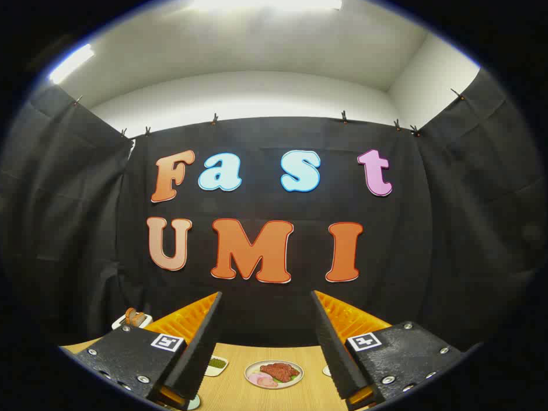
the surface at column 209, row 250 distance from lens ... 32 inches
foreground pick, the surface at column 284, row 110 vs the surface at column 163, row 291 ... the surface at column 163, row 291
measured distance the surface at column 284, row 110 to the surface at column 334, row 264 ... 47 inches
